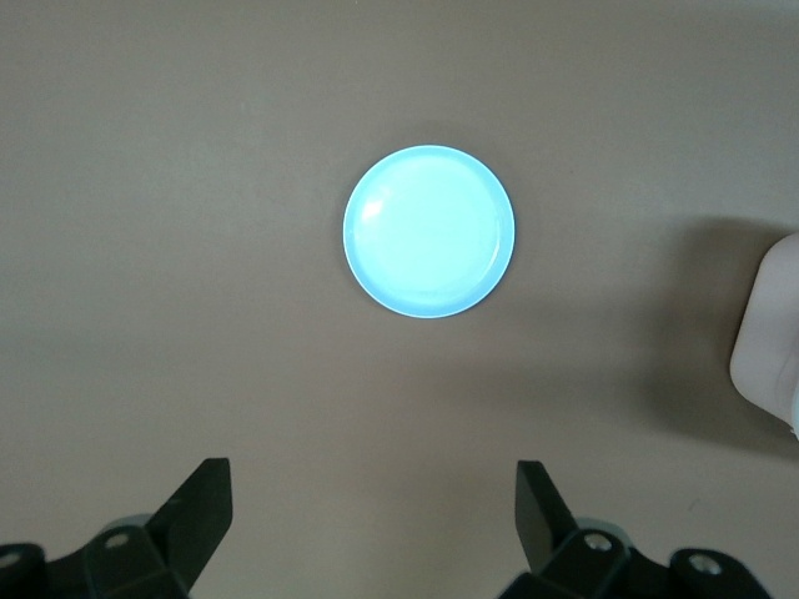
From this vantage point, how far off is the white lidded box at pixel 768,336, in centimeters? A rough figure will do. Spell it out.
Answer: forty-eight centimetres
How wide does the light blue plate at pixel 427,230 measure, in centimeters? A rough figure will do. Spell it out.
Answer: nineteen centimetres
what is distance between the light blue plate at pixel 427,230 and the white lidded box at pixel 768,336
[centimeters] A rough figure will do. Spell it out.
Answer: thirty-six centimetres
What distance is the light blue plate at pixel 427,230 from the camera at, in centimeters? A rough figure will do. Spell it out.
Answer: fifty-four centimetres
